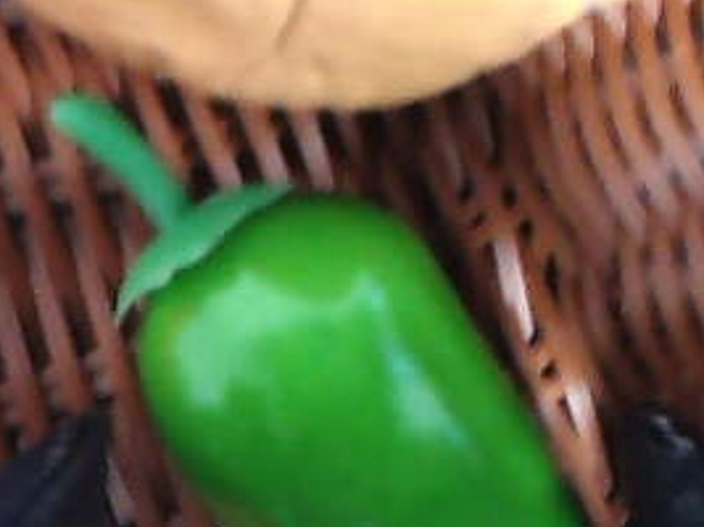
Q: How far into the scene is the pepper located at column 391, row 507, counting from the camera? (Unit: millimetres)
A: Around 115 millimetres.
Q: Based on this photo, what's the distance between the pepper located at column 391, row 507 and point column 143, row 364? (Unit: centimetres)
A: Around 2.9 centimetres.
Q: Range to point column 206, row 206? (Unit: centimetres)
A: Around 12.5 centimetres.
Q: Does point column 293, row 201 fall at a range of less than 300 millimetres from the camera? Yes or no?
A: Yes.
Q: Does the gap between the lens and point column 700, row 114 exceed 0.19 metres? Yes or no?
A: No.
